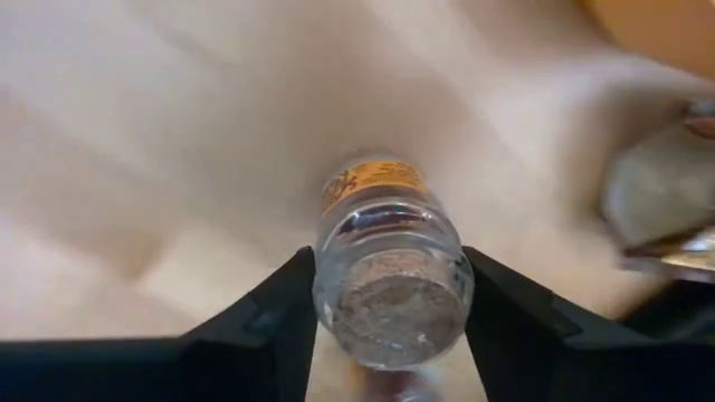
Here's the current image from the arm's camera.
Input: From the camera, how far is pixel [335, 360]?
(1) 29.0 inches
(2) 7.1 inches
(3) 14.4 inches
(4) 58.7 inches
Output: 2
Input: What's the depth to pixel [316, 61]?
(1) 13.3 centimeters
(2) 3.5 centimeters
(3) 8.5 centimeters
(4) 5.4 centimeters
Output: 1
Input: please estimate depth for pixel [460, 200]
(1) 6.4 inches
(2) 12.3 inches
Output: 1
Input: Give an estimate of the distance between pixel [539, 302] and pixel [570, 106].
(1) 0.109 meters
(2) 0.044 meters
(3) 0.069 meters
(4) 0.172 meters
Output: 1
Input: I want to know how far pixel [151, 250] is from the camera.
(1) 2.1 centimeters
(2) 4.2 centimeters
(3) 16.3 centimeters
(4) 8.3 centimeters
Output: 3
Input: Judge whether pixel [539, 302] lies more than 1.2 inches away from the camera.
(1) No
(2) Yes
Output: 2
